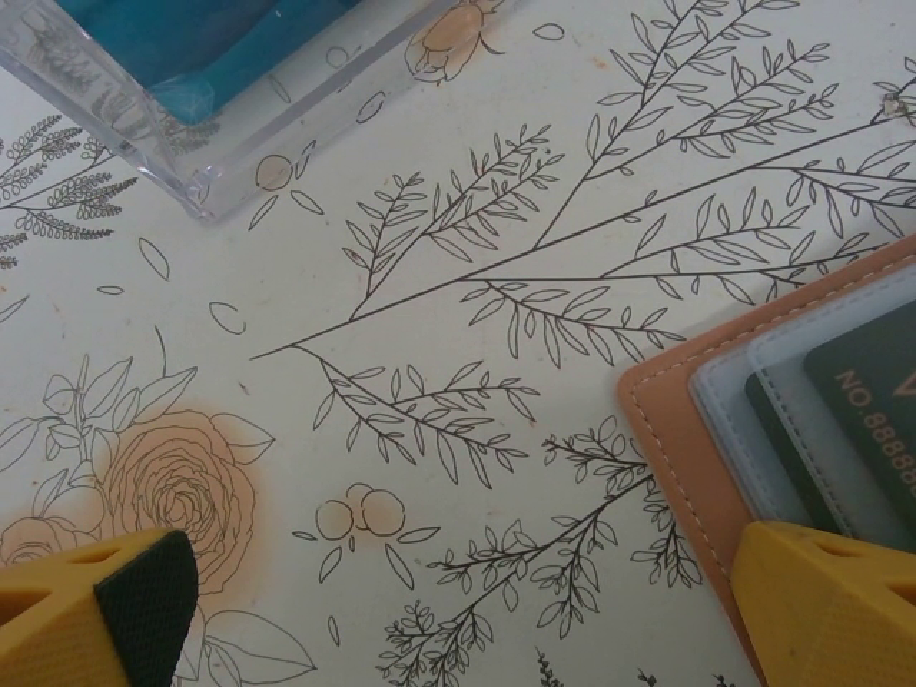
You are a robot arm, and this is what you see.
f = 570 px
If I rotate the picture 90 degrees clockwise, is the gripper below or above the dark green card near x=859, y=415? above
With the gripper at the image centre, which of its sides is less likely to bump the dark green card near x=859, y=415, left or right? left
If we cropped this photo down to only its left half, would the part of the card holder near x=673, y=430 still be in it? no
